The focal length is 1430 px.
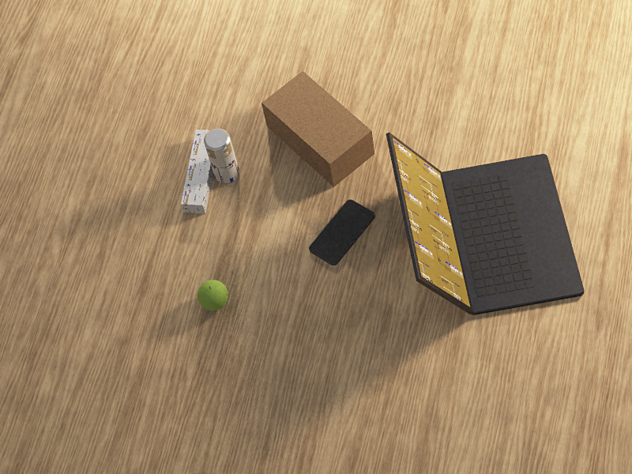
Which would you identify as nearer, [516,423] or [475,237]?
[516,423]

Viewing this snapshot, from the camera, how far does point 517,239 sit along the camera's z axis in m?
2.82

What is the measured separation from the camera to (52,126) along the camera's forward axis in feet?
10.14

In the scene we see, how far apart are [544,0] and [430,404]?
0.98 meters

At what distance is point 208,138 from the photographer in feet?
9.41

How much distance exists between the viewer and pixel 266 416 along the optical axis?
270.3cm

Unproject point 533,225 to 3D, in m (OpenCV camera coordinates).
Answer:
(0.430, -0.023, 2.833)

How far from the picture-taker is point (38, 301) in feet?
9.45

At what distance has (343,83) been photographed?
306.7cm

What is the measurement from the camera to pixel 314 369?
274.2 centimetres

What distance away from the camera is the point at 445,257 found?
2.75m

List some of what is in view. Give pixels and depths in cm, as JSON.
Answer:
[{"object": "phone", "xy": [341, 232], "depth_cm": 287.5}, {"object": "can", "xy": [221, 156], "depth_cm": 287.7}]

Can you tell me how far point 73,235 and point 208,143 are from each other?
0.35 meters

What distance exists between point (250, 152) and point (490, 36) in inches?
22.88

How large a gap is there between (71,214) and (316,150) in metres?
0.53

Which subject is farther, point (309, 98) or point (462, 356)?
point (309, 98)

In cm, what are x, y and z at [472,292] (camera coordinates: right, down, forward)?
(30.4, 10.8, 277.4)
